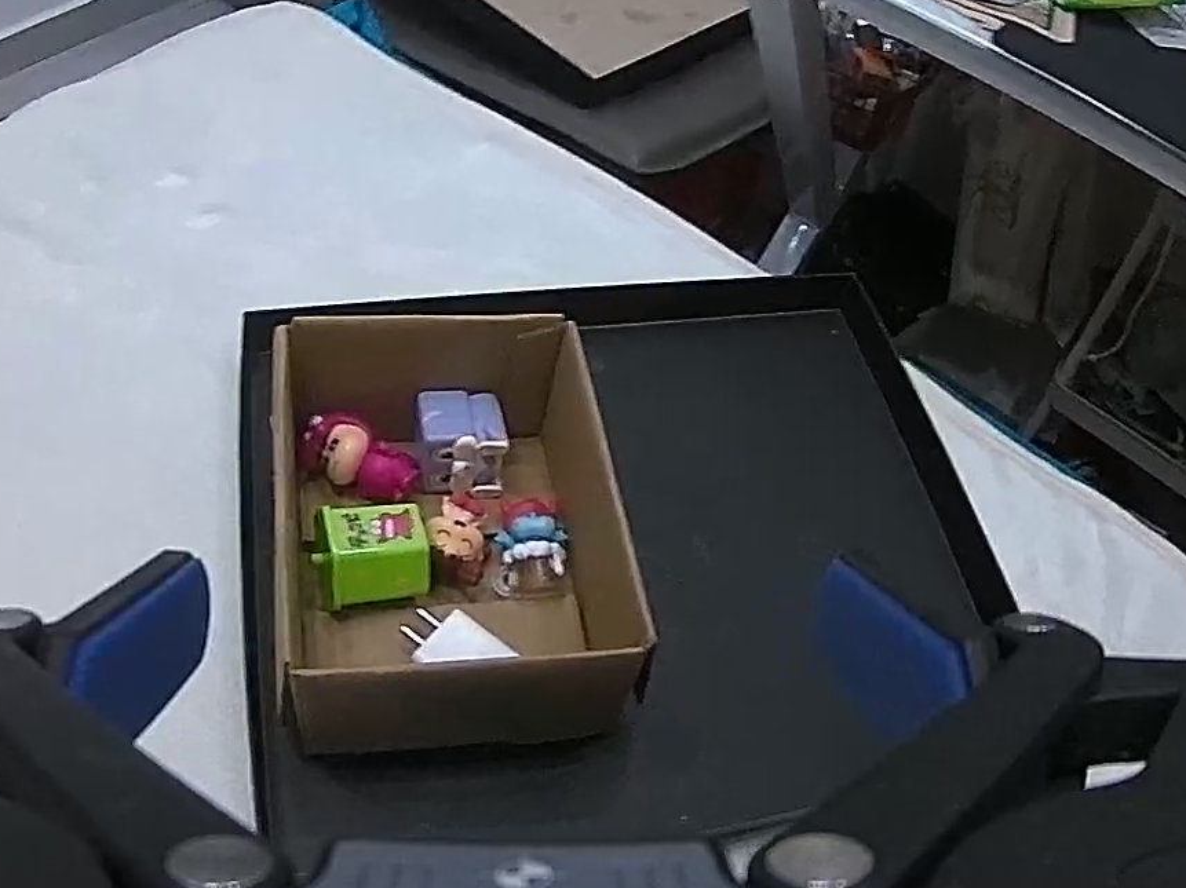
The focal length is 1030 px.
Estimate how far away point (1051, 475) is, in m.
0.57
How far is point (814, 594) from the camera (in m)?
0.51
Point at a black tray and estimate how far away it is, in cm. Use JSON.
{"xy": [772, 442], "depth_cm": 58.1}
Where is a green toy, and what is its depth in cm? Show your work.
Location: (373, 554)
Edges: (363, 506), (379, 601)
Apparent span = √((379 - 363)² + (601 - 506)²) = 96 px
True span ≈ 4.4 cm
Depth = focal length × true span / apparent span = 1030 × 4.4 / 96 = 47.2 cm
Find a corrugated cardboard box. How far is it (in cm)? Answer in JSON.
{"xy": [464, 709], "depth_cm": 38.8}
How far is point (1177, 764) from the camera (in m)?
0.06
